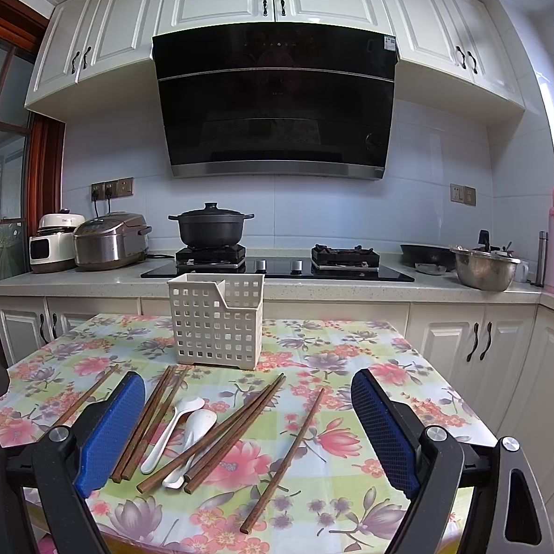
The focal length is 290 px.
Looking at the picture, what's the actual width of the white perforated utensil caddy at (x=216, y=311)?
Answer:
Just about 14.9 cm.
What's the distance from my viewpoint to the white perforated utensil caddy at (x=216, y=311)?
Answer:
That's 45.6 cm.
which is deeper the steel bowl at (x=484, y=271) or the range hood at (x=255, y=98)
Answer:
The range hood is the farther one.
